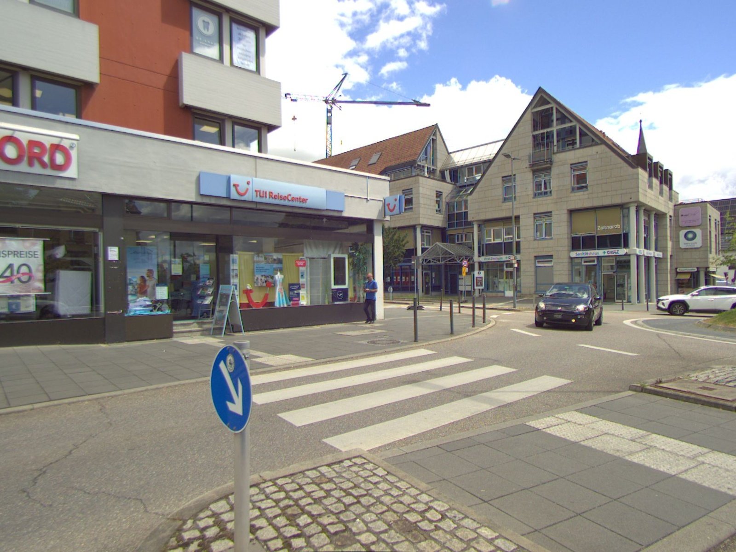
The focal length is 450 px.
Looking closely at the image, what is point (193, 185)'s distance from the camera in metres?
11.9

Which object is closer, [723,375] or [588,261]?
[723,375]

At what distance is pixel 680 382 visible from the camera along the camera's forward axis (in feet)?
20.4

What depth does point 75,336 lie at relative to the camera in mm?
10239

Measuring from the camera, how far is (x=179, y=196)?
11644mm

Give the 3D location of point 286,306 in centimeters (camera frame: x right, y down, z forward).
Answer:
(-256, 91, 1418)

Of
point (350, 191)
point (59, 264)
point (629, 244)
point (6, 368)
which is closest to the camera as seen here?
point (6, 368)

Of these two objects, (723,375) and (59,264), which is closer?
(723,375)

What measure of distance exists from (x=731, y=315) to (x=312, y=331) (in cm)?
1468

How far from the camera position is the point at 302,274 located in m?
15.2

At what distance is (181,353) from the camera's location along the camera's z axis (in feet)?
29.5

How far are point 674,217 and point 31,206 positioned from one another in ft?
154

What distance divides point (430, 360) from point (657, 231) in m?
39.8

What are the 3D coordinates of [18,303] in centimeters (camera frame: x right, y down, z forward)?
(-770, 59, 978)

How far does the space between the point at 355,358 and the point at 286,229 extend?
21.9 ft

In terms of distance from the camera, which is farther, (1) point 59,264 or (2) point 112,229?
(1) point 59,264

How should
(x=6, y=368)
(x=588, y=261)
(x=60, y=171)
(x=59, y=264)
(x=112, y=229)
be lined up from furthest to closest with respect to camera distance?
(x=588, y=261) > (x=59, y=264) > (x=112, y=229) > (x=60, y=171) > (x=6, y=368)

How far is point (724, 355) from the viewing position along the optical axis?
365 inches

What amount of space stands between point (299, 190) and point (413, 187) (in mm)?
30012

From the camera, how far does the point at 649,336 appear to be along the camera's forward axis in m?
12.3

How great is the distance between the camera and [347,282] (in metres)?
17.0

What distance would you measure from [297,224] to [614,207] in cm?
2802

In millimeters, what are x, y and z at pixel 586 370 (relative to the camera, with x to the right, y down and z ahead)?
(3622, 1506, 7612)
